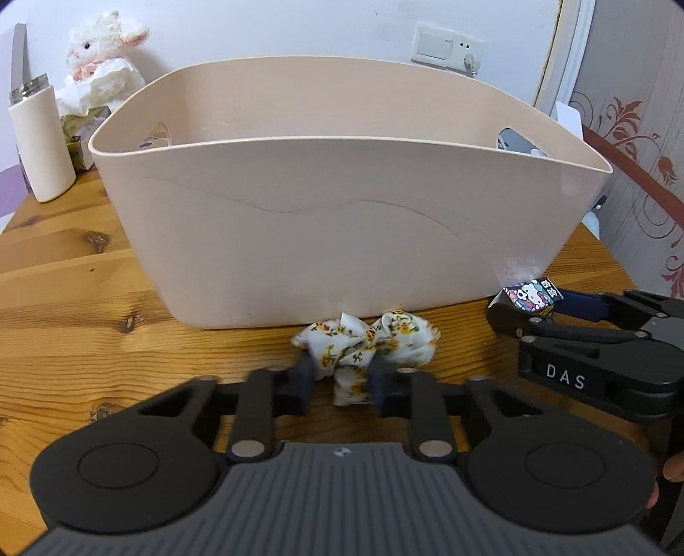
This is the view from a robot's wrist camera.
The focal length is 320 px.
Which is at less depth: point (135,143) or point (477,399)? point (477,399)
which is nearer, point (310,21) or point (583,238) point (583,238)
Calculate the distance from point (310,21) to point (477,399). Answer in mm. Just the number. 609
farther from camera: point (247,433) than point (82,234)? No.
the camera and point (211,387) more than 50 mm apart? Yes.
